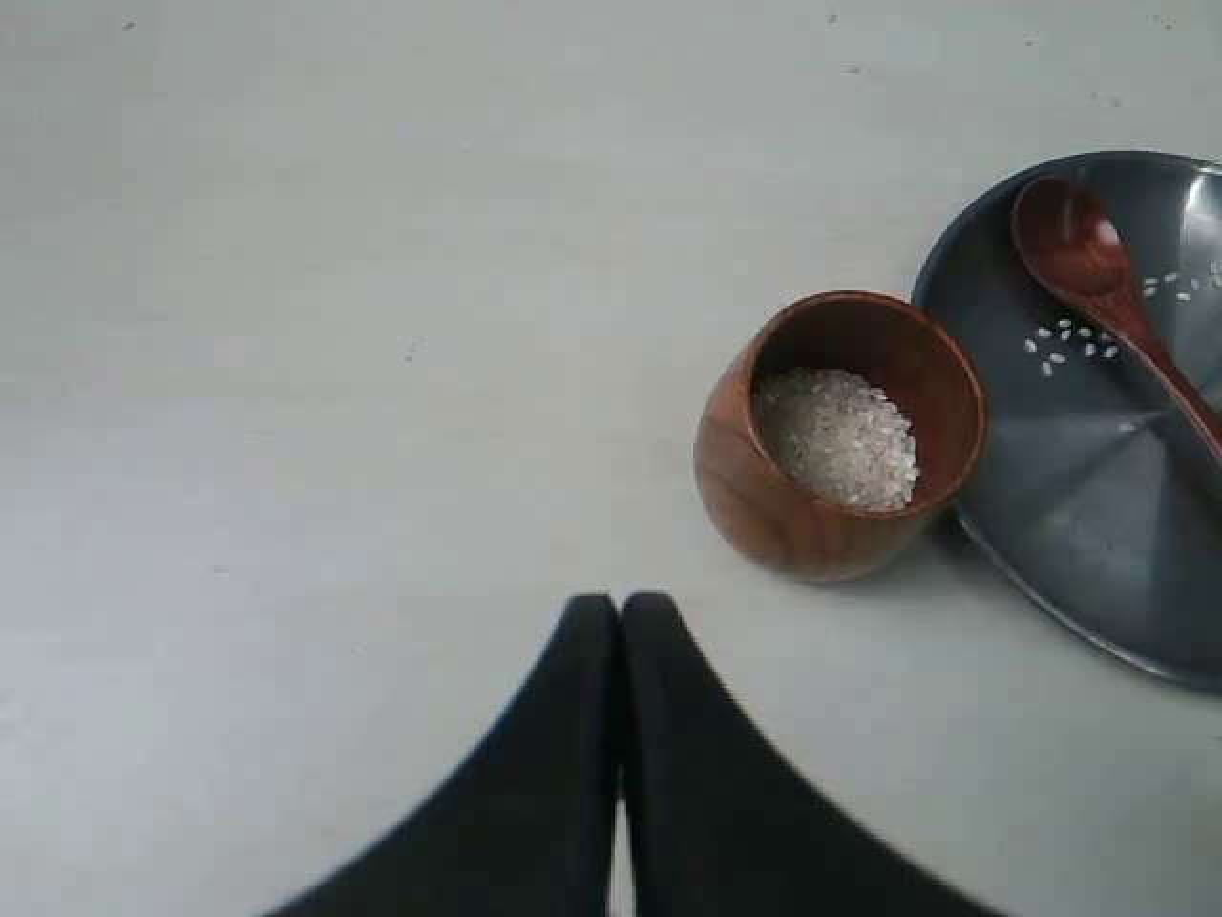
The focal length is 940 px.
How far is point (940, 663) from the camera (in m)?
0.303
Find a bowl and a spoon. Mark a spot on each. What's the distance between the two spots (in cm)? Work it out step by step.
Bowl: at (816, 539), depth ≈ 25.3 cm
Spoon: at (1066, 239), depth ≈ 35.9 cm
Gap in the image plane ≈ 15.4 cm
Depth gap = 35.9 - 25.3 = 10.6 cm
Total distance = √(gap in the image plane² + depth gap²) = √(15.4² + 10.6²) = 18.7 cm
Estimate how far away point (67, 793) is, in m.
0.269
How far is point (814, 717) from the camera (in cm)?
29.3
